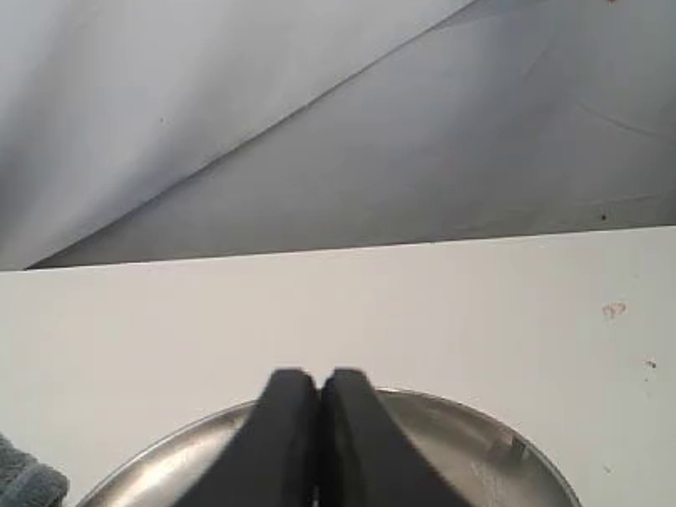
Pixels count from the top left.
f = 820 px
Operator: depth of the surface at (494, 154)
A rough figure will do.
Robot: about 0.93 m
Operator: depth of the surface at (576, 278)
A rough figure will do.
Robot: about 0.64 m
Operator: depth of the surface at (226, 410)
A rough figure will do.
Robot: about 0.50 m
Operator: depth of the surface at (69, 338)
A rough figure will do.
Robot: about 0.67 m
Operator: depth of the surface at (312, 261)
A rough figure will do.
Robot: about 0.74 m
